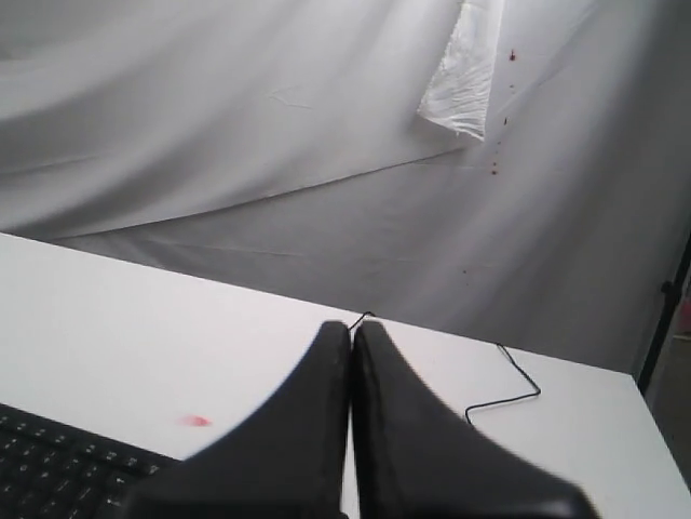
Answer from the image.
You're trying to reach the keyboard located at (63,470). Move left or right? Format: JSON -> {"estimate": "left"}
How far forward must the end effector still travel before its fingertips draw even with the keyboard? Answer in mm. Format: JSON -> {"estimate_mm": 220}
